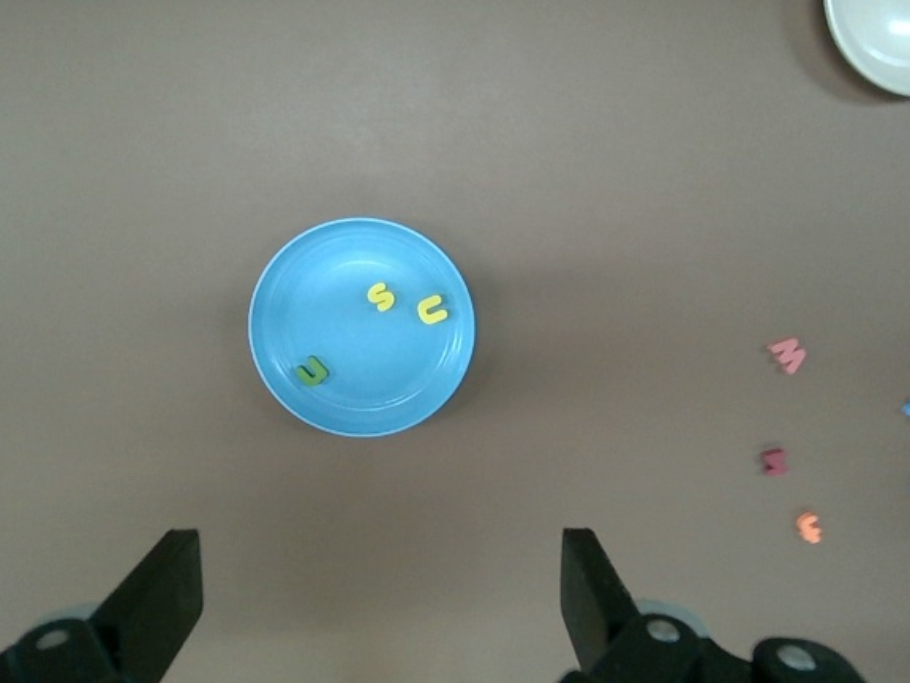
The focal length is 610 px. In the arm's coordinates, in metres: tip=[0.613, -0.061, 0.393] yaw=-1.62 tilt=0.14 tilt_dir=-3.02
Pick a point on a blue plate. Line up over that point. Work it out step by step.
Blue plate: at (362, 263)
Going straight down, the gripper lands at: (399, 279)
Error right in the picture ≈ -0.032 m
Error up in the picture ≈ 0.015 m
Picture right, in the arm's axes = (cos(yaw), sin(yaw)) = (cos(-1.62), sin(-1.62)) = (-0.049, -0.999)
Picture up, in the arm's axes = (-sin(yaw), cos(yaw)) = (0.999, -0.049)
Move = error right × picture right + error up × picture up = -0.032 × (-0.049, -0.999) + 0.015 × (0.999, -0.049) = (0.017, 0.031) m
Target = tip + move = (0.613, -0.061) + (0.017, 0.031) = (0.630, -0.030) m
Distance to move = √(0.017² + 0.031²) = 0.035 m
Lined up already (within 0.02 m)? 0.035 ≥ 0.02, so no
